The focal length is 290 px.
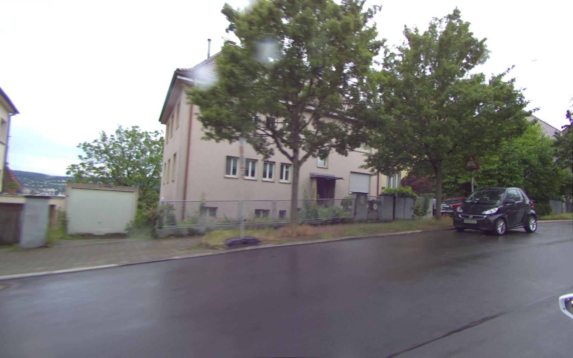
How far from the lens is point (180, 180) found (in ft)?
50.9

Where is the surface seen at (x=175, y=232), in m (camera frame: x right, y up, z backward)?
(-4.03, -1.75, -10.46)

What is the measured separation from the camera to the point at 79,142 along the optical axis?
110ft

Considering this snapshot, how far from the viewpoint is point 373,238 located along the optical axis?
8435mm

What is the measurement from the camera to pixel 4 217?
14565 mm

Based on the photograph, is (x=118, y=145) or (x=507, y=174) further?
(x=118, y=145)

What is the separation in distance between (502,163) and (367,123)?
1455 centimetres

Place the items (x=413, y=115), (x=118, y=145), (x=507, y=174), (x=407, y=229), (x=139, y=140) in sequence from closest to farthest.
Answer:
(x=407, y=229), (x=413, y=115), (x=507, y=174), (x=118, y=145), (x=139, y=140)

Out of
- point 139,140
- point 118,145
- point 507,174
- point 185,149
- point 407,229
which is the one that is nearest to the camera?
point 407,229

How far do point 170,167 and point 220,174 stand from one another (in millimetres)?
3424

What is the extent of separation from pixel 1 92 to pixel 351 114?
1828 centimetres

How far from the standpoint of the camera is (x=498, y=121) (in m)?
11.0

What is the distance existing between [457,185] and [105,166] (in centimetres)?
3419

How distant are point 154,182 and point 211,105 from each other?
3097 cm

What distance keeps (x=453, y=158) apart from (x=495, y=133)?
181 centimetres

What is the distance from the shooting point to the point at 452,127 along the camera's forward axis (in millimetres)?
10879

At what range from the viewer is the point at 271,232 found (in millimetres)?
8651

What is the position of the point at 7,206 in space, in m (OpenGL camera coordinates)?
(-14.00, -1.24, -14.65)

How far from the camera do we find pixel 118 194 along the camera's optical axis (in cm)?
1466

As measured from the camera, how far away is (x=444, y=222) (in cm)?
1172

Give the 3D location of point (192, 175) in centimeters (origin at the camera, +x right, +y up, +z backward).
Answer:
(-516, 30, -1584)

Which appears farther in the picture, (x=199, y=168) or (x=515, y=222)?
(x=199, y=168)
